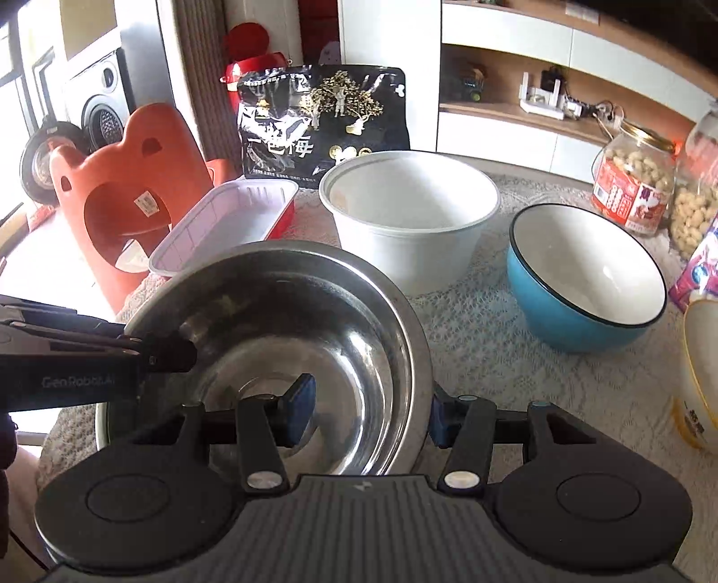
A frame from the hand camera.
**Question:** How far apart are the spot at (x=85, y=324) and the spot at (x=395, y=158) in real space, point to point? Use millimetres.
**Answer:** 295 millimeters.

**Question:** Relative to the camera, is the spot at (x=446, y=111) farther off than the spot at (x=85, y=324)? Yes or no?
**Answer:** Yes.

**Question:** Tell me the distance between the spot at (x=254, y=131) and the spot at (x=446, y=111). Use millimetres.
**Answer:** 1256 millimeters.

